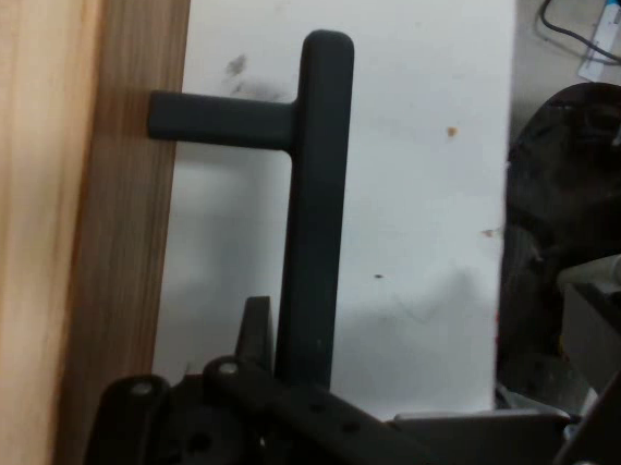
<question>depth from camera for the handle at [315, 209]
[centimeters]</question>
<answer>16.0 cm.</answer>
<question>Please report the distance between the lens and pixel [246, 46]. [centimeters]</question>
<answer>24.8 cm.</answer>
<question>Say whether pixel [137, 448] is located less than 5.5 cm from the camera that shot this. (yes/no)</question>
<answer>No.</answer>
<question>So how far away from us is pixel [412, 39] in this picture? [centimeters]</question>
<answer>25.2 cm.</answer>
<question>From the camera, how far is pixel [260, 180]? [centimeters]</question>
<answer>24.2 cm.</answer>
